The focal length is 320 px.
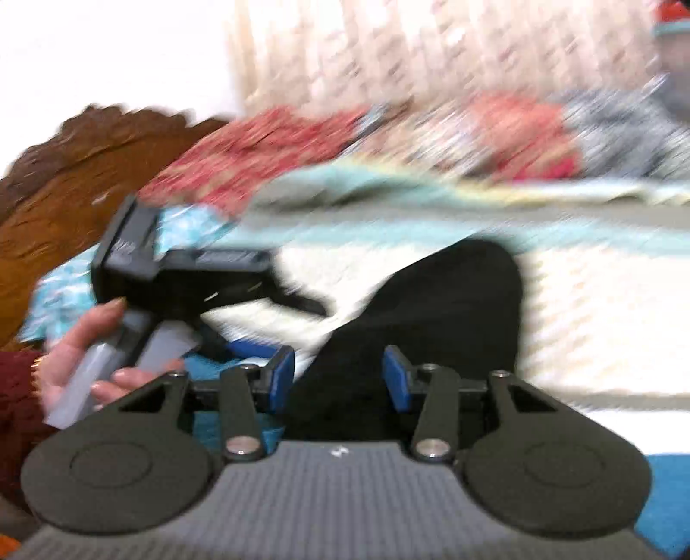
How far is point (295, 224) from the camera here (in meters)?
0.923

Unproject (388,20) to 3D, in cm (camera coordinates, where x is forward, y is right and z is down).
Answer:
(106.7, 23.1, -112.5)

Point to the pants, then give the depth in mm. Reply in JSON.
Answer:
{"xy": [439, 310], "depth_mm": 283}

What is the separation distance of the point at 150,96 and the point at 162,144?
0.341m

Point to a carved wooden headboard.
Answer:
(64, 181)

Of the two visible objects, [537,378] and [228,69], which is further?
[228,69]

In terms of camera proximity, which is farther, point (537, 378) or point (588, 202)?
point (588, 202)

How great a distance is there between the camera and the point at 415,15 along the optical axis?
1.005m

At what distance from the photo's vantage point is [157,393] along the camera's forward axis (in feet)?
0.249

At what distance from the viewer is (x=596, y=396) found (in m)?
0.207

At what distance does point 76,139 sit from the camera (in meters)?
0.927

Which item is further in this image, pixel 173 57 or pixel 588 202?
pixel 173 57

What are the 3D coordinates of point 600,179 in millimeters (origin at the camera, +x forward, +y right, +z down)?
(555, 636, -234)

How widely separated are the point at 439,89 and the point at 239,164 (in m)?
0.906

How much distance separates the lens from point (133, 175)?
1151 mm

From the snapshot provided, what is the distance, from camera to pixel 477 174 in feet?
2.258

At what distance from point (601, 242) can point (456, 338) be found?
37.5 centimetres

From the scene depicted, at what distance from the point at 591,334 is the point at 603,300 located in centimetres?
6.9

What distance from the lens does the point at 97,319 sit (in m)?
0.152
